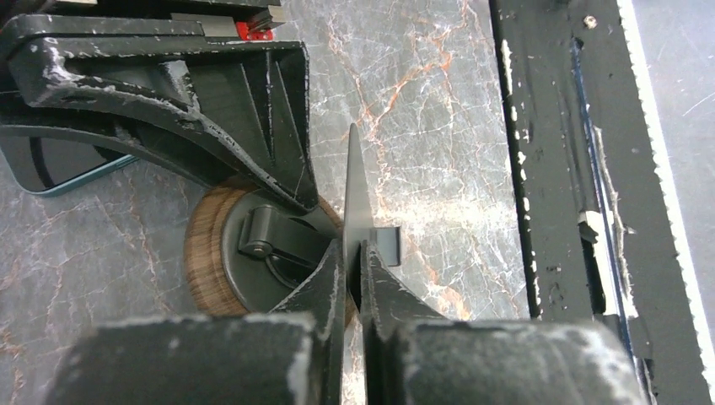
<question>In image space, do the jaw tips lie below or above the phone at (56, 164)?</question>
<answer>Below</answer>
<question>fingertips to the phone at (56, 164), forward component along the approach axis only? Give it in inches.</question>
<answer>2.3 inches</answer>
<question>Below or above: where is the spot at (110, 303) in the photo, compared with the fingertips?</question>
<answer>Below</answer>
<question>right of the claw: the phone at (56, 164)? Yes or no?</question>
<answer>No</answer>
